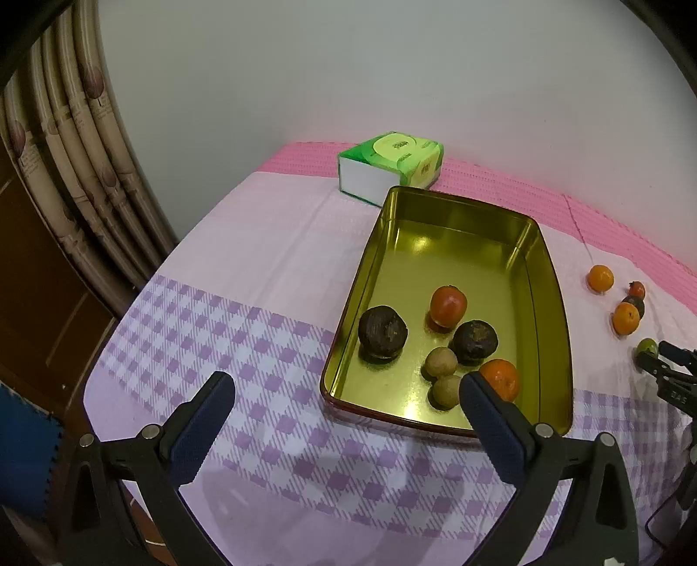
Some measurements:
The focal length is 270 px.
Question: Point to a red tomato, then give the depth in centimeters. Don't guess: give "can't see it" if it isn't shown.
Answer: (x=449, y=306), 20.6cm

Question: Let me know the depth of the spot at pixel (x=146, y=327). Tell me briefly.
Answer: Roughly 23.5cm.

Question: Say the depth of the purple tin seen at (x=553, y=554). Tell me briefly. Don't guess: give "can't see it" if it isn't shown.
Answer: can't see it

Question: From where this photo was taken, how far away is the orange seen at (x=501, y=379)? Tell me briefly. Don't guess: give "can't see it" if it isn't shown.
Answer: Around 16.0cm.

